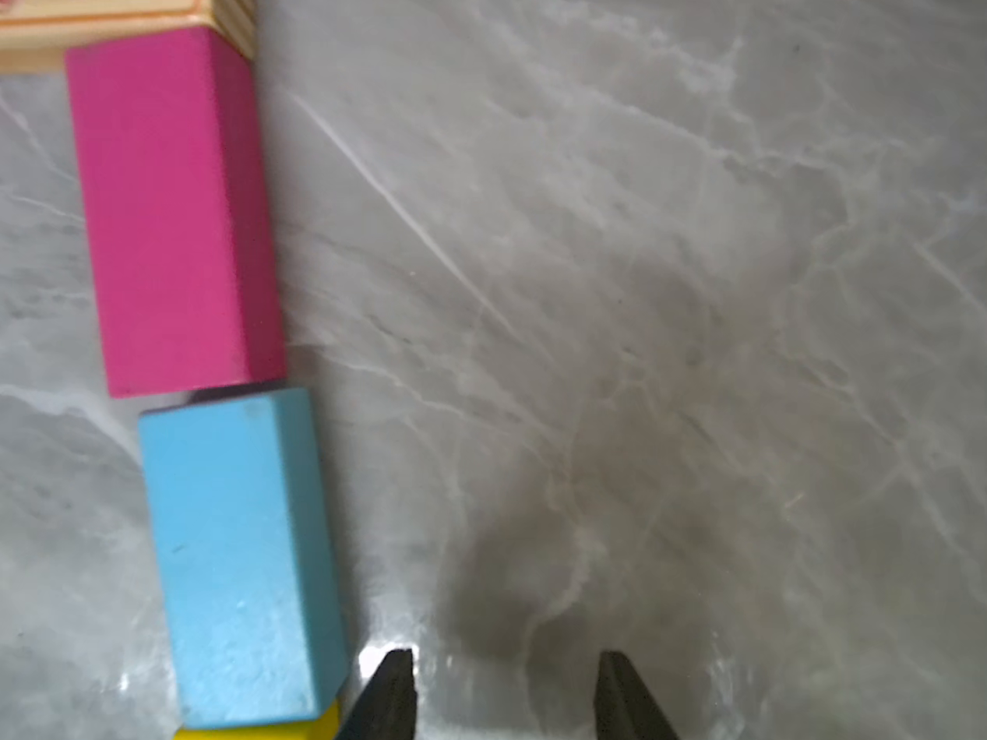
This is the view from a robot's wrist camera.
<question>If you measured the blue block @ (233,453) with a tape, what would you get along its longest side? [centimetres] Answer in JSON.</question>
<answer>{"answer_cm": 5.8}</answer>
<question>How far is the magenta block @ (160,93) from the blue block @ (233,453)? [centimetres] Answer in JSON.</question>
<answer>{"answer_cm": 6.2}</answer>
